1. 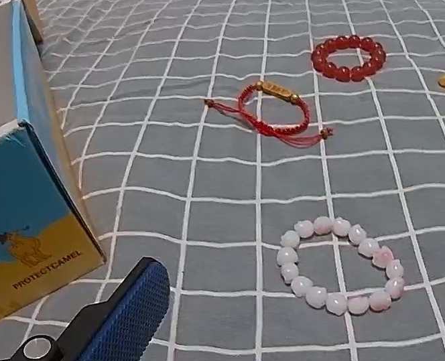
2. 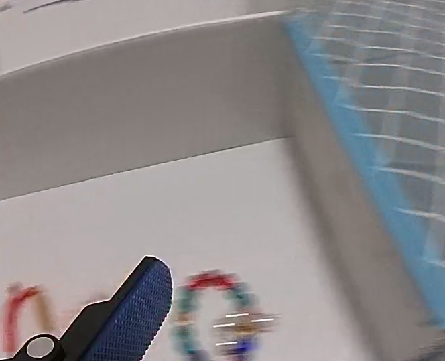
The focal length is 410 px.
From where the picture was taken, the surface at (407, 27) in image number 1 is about 41 cm away.
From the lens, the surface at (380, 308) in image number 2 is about 21 cm away.
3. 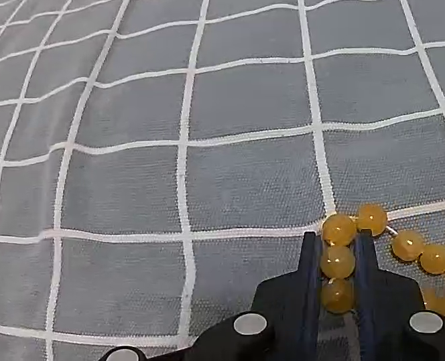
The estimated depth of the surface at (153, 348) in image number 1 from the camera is 21 cm.
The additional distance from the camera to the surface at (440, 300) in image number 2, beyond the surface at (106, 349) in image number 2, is 5 cm.
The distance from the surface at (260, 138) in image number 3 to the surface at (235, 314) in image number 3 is 6 cm.
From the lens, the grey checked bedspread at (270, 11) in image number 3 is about 18 cm away.
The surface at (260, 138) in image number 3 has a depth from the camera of 15 cm.
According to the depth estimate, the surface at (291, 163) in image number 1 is 30 cm from the camera.
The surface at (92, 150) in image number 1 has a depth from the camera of 34 cm.
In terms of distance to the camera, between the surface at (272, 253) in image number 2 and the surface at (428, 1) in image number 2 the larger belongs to the surface at (428, 1) in image number 2.
